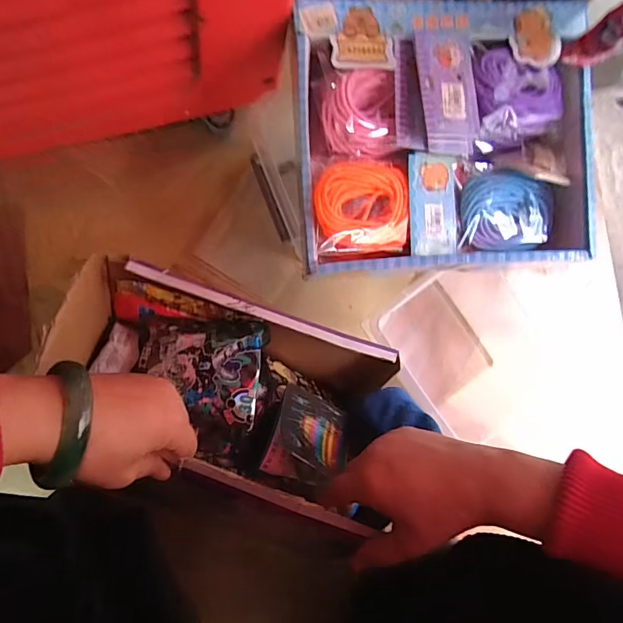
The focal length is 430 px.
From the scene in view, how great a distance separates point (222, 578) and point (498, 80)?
0.63 m

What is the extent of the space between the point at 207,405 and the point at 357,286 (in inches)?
10.56

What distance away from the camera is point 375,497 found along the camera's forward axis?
29.5 centimetres

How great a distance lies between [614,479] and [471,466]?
80 mm

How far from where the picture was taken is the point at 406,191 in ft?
1.27

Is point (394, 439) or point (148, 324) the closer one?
point (394, 439)

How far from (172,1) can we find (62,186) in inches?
11.66

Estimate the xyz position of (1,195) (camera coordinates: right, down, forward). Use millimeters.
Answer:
(-377, -140, 518)

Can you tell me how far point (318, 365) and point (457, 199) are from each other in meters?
0.23

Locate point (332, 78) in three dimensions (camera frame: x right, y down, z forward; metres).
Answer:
(0.017, -0.197, 0.377)

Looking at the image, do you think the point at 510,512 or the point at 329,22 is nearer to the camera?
the point at 510,512

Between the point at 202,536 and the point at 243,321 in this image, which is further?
the point at 202,536

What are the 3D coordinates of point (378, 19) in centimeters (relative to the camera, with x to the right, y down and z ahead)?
(5.6, -24.5, 37.7)

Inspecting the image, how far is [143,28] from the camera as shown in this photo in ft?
1.11

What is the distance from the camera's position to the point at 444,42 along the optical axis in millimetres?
379

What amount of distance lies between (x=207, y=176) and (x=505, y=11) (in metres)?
0.35

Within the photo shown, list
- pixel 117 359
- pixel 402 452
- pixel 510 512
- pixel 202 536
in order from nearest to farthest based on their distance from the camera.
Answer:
pixel 510 512 < pixel 402 452 < pixel 117 359 < pixel 202 536

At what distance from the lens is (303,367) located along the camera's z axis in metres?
0.51

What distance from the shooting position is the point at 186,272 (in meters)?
0.56

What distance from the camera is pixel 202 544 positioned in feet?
1.76

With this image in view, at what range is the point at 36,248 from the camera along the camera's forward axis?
527 millimetres

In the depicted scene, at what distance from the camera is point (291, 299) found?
0.58 metres

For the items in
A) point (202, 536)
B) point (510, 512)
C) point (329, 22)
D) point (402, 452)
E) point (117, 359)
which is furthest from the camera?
point (202, 536)
